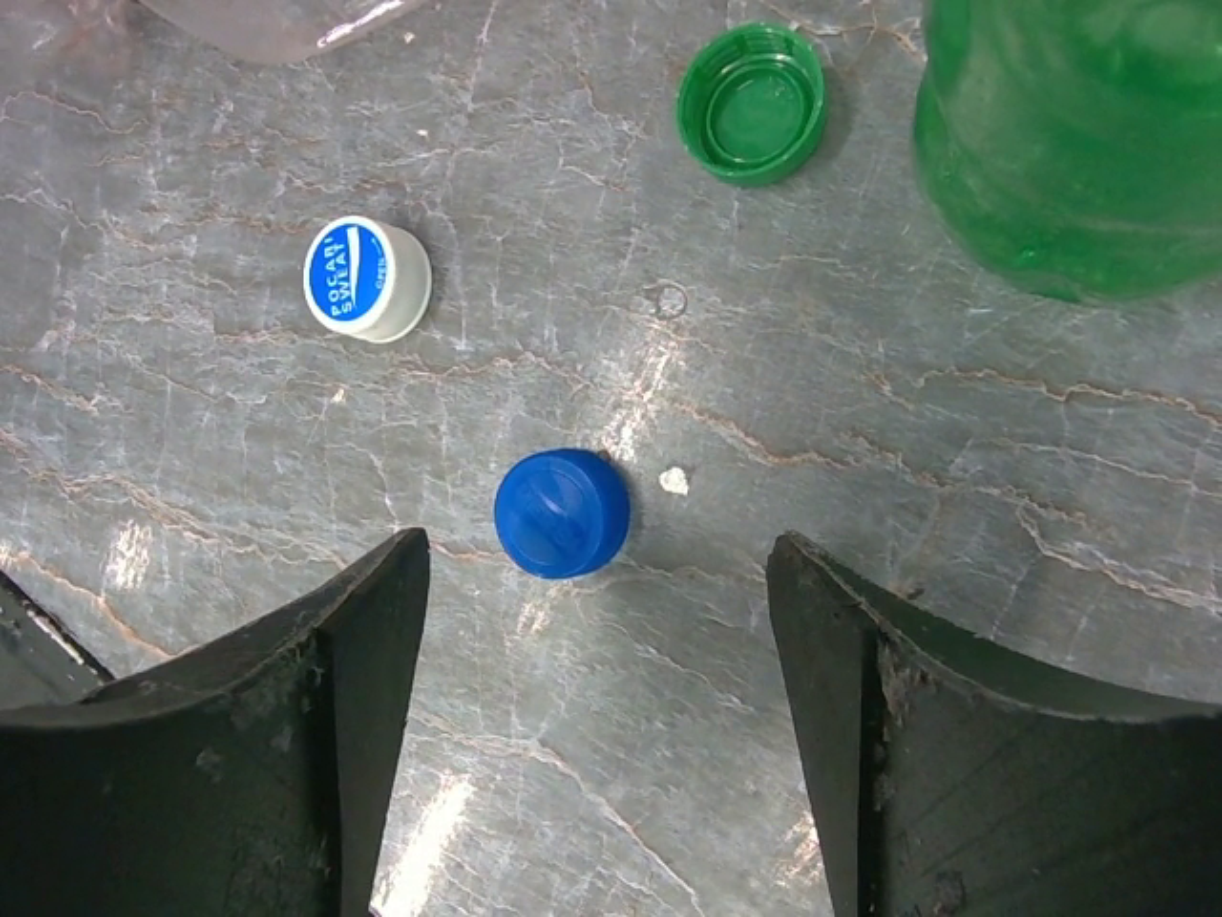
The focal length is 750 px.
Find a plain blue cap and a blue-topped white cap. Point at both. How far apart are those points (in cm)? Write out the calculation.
Plain blue cap: at (558, 509), depth ~ 16.8 cm
Blue-topped white cap: at (367, 277), depth ~ 18.3 cm
Gap in the image plane ~ 7.4 cm
Depth gap = 18.3 - 16.8 = 1.5 cm
Straight-line distance = sqrt(gap in the image plane**2 + depth gap**2) = sqrt(7.4**2 + 1.5**2) = 7.6 cm
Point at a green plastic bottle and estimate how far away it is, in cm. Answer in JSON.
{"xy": [1070, 134], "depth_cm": 7.6}
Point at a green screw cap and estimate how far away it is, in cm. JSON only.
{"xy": [755, 100], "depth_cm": 16.0}
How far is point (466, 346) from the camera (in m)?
0.191
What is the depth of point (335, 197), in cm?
20.5
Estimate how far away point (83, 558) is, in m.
0.248
